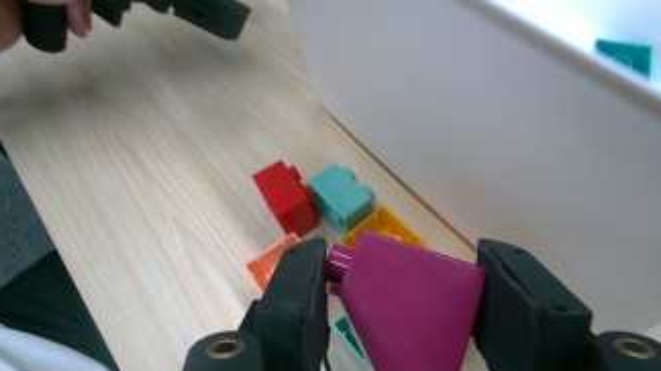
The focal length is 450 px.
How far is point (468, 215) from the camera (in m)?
0.213
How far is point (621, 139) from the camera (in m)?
0.113
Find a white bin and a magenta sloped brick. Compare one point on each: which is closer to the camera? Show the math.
White bin: pixel (584, 153), depth ≈ 12.6 cm
Magenta sloped brick: pixel (411, 310), depth ≈ 9.1 cm
Comparison: 9.1 < 12.6
Closer: magenta sloped brick
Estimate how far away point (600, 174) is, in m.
0.127
